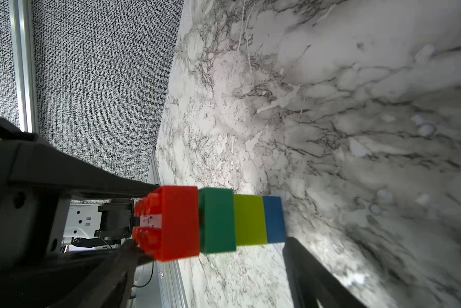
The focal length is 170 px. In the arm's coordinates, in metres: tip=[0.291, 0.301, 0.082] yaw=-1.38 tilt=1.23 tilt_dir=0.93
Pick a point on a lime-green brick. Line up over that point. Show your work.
Lime-green brick: at (249, 204)
Where the gripper would land: (209, 250)
Offset right in the picture ≈ -0.009 m (measured parallel to the ground, though from here the point appears right of the landing spot)
Offset up in the picture ≈ 0.024 m
Picture right, in the arm's axes = (cos(yaw), sin(yaw)) = (cos(-1.38), sin(-1.38)) = (0.190, -0.982)
Picture up, in the arm's axes = (-sin(yaw), cos(yaw)) = (0.982, 0.190)
Move = offset right × picture right + offset up × picture up = -0.009 × (0.190, -0.982) + 0.024 × (0.982, 0.190) = (0.022, 0.013) m
Goal = tip + move = (0.291, 0.301) + (0.022, 0.013) = (0.313, 0.314) m
Length of the move = √(0.022² + 0.013²) = 0.026 m
Lined up before moving (within 0.02 m)? 0.026 ≥ 0.02, so no
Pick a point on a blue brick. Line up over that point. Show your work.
Blue brick: at (273, 208)
Where the gripper would land: (209, 250)
Offset right in the picture ≈ -0.009 m (measured parallel to the ground, though from here the point appears right of the landing spot)
Offset up in the picture ≈ 0.021 m
Picture right, in the arm's axes = (cos(yaw), sin(yaw)) = (cos(-1.38), sin(-1.38)) = (0.190, -0.982)
Picture up, in the arm's axes = (-sin(yaw), cos(yaw)) = (0.982, 0.190)
Move = offset right × picture right + offset up × picture up = -0.009 × (0.190, -0.982) + 0.021 × (0.982, 0.190) = (0.019, 0.013) m
Goal = tip + move = (0.291, 0.301) + (0.019, 0.013) = (0.310, 0.314) m
Length of the move = √(0.019² + 0.013²) = 0.023 m
Lined up before moving (within 0.02 m)? 0.023 ≥ 0.02, so no
